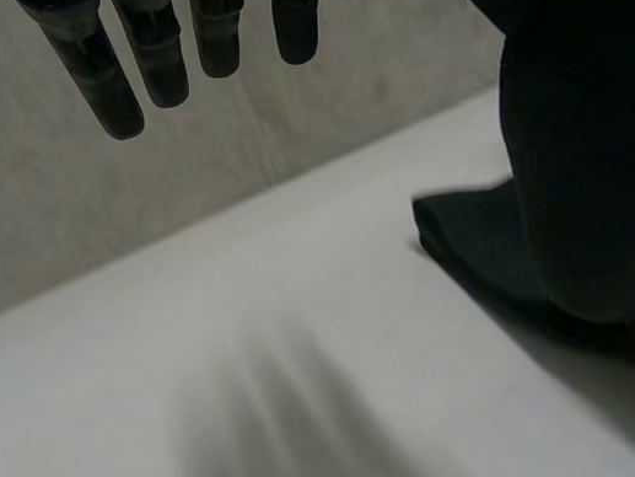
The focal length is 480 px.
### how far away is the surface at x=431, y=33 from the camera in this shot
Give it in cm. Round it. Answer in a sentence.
The surface at x=431, y=33 lies at roughly 77 cm from the camera.

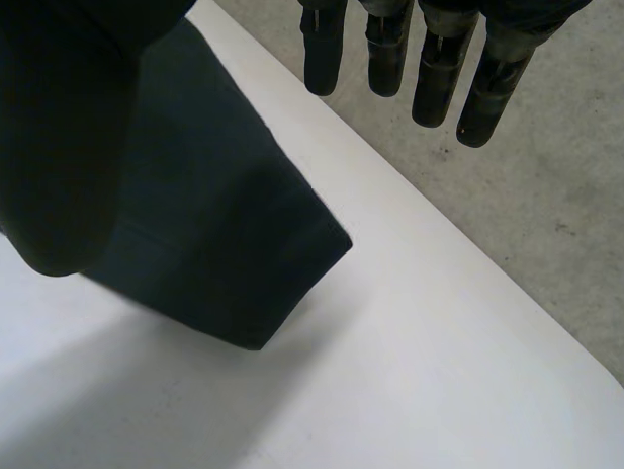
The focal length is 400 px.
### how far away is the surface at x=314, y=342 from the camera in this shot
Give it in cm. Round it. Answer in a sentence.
The surface at x=314, y=342 lies at roughly 27 cm from the camera.

